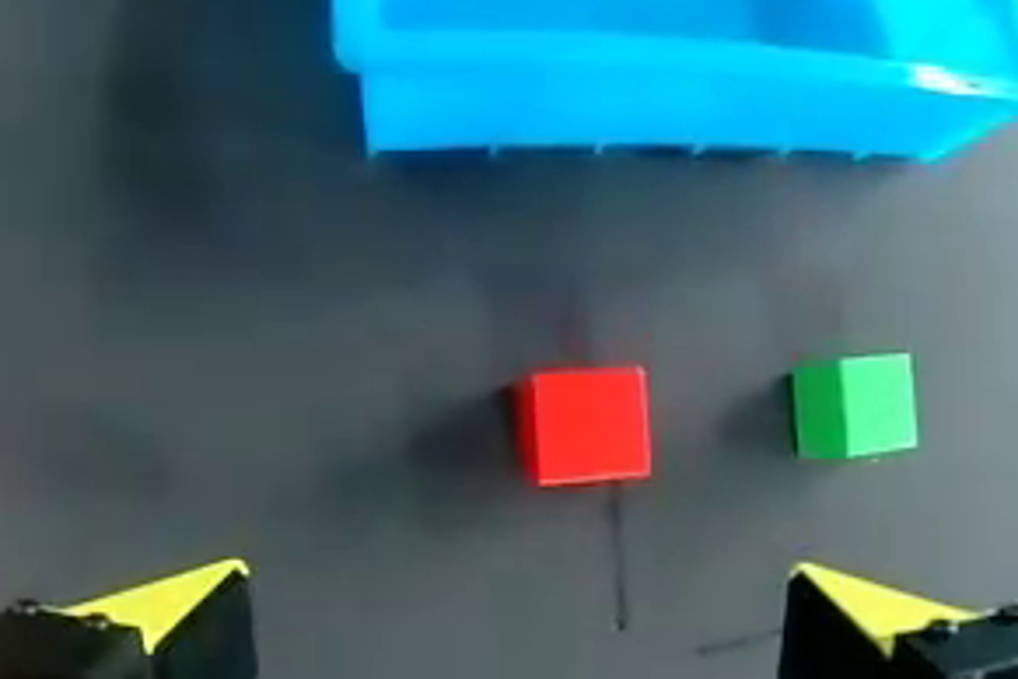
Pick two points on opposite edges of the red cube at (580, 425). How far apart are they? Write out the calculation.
True size ≈ 3.0 cm
Endpoints: (578, 368), (584, 483)
Size in the image = √((584 − 578)² + (483 − 368)²) = 115 px
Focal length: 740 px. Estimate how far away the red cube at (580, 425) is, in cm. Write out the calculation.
Depth = focal length × true size ÷ size in the image = 740 × 3.0 ÷ 115 = 19.3 cm
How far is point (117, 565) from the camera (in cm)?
18.6
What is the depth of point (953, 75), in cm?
18.2
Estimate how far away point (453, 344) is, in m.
0.217
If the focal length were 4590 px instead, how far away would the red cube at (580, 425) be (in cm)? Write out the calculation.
Depth = focal length × true size ÷ size in the image = 4590 × 3.0 ÷ 115 = 119.7 cm
